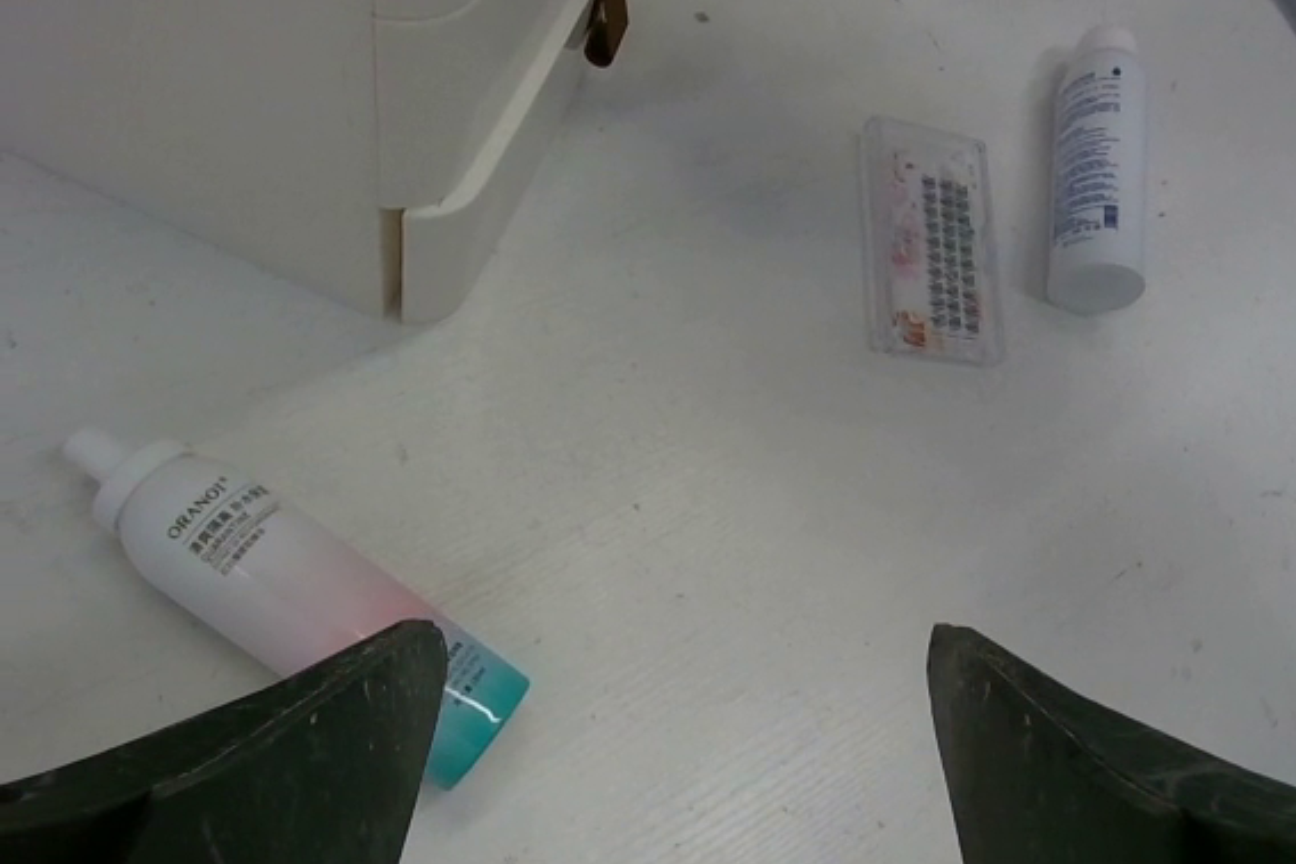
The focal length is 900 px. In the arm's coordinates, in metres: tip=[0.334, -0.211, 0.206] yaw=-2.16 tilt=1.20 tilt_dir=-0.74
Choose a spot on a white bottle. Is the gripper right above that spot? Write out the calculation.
White bottle: at (286, 591)
Going straight down, the gripper lands at: (524, 731)
Gap right in the picture ≈ -0.078 m
Gap up in the picture ≈ 0.036 m
Picture right, in the arm's axes = (cos(yaw), sin(yaw)) = (cos(-2.16), sin(-2.16)) = (-0.556, -0.831)
Picture up, in the arm's axes = (-sin(yaw), cos(yaw)) = (0.831, -0.556)
Move = gap right · picture right + gap up · picture up = -0.078 · (-0.556, -0.831) + 0.036 · (0.831, -0.556) = (0.073, 0.045) m
New position = tip + move = (0.334, -0.211) + (0.073, 0.045) = (0.407, -0.166) m
Distance to move = √(0.073² + 0.045²) = 0.086 m
Lined up (within 0.02 m)? 0.086 ≥ 0.02, so no
